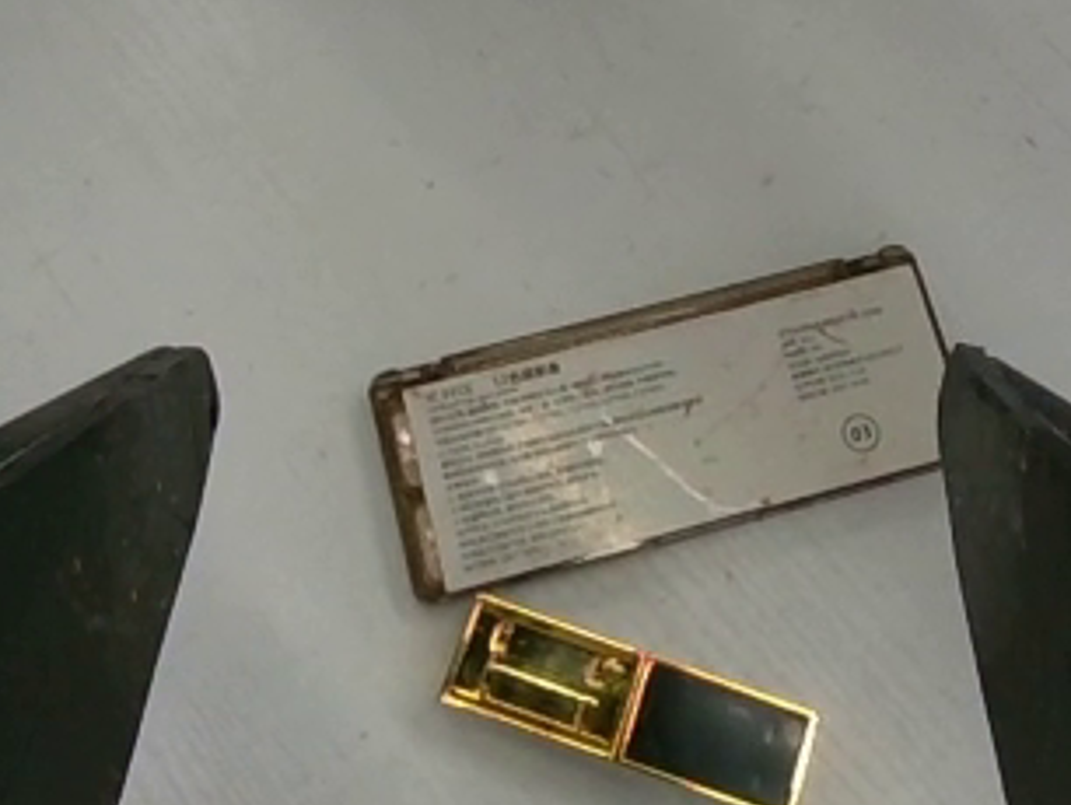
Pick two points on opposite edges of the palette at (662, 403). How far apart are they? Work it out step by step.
Actual size ≈ 5.1 cm
Endpoints: (638, 310), (696, 534)
Size in the image = √((696 - 638)² + (534 - 310)²) = 231 px
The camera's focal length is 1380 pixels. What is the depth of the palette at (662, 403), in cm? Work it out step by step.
Distance from the camera = focal length × actual size / size in the image = 1380 × 5.1 / 231 = 30.5 cm
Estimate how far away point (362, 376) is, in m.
0.31
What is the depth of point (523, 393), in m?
0.30
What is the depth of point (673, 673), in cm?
27.5
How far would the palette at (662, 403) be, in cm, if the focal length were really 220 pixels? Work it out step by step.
Distance from the camera = focal length × actual size / size in the image = 220 × 5.1 / 231 = 4.9 cm
